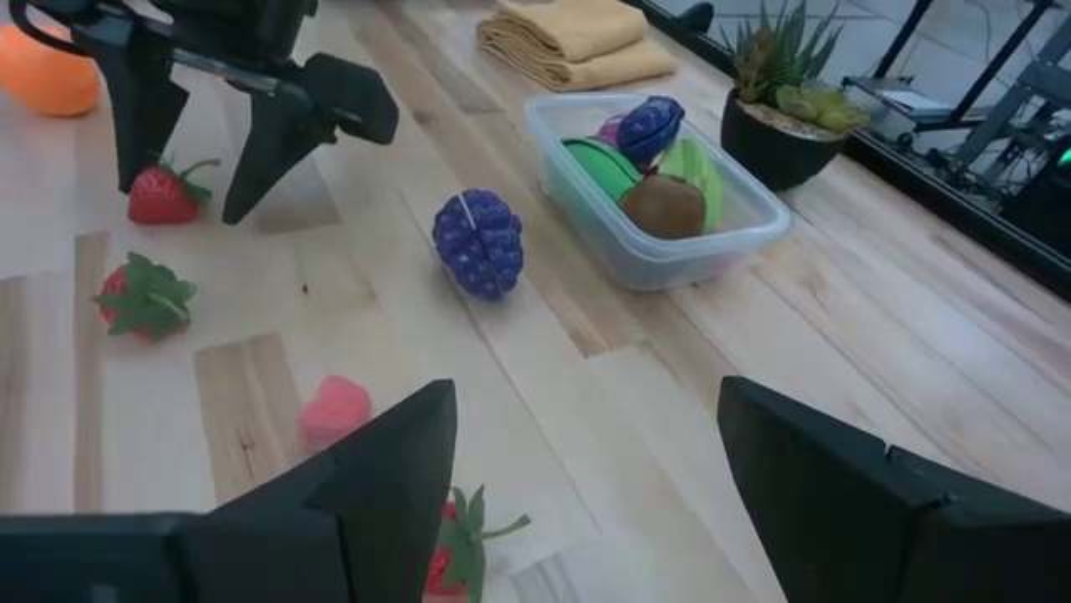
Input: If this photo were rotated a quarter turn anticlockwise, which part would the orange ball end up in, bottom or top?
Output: bottom
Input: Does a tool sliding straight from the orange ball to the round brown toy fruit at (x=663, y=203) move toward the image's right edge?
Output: yes
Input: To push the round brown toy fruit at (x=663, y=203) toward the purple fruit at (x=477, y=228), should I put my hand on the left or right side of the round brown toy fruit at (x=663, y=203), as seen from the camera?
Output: right
